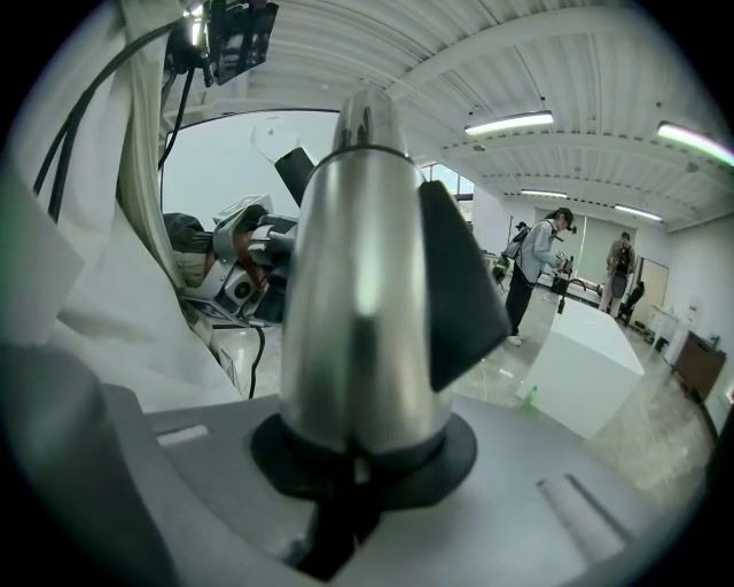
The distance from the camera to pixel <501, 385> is 40.5 in.
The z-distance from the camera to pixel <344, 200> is 2.5 in.
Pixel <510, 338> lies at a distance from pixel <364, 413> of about 89.8 in.
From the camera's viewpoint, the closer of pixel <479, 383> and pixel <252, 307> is pixel <252, 307>.
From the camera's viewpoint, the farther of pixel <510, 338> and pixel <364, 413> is pixel <510, 338>.
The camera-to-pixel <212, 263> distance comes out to 6.0 in.
